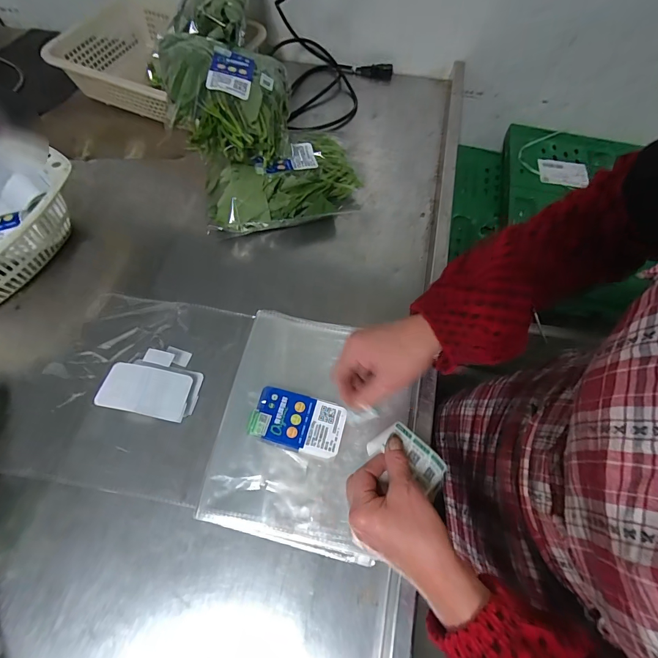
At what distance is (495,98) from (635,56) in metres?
0.232

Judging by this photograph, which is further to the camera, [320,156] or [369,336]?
[320,156]

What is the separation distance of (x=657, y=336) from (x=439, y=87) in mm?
729

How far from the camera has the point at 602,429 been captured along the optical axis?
0.733ft

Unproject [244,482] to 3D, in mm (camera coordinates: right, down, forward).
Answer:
(-94, 172, 400)

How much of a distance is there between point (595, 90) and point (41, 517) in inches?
44.68

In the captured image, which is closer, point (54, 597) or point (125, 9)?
point (54, 597)

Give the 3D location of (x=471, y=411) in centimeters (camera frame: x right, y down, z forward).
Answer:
(23.6, 13.6, 59.2)

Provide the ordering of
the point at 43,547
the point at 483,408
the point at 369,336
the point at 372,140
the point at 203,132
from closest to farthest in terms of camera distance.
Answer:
1. the point at 369,336
2. the point at 43,547
3. the point at 203,132
4. the point at 483,408
5. the point at 372,140

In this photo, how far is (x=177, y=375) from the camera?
18.13 inches

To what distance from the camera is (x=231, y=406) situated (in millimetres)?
437

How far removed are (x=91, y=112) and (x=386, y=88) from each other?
0.582 metres

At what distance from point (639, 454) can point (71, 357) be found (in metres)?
0.587

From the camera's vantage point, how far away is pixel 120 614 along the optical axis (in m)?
0.365

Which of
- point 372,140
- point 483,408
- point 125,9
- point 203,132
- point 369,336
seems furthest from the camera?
point 125,9

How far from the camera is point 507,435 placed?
17.44 inches

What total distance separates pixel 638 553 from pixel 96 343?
0.566m

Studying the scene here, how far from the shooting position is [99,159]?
636 mm

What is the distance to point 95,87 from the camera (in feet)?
2.223

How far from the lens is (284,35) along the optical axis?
73.2 cm

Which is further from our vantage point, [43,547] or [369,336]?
[43,547]

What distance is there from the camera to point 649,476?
19.0 cm

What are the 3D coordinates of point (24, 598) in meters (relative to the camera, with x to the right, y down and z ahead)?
(-0.314, 0.278, 0.369)
